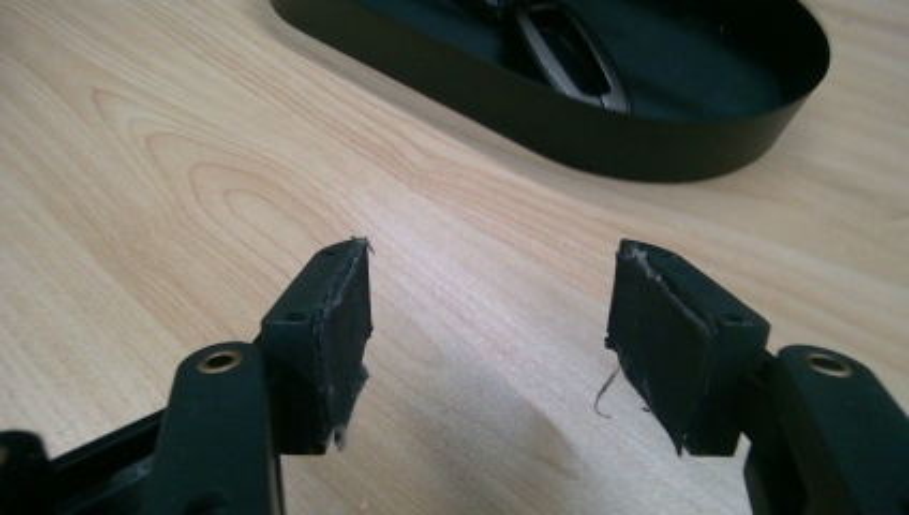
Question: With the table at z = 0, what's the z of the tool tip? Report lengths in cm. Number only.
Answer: 3.2

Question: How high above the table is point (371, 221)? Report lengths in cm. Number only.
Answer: 0.0

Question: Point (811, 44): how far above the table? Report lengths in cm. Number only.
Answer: 2.4

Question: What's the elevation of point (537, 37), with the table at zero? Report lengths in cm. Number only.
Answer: 2.2

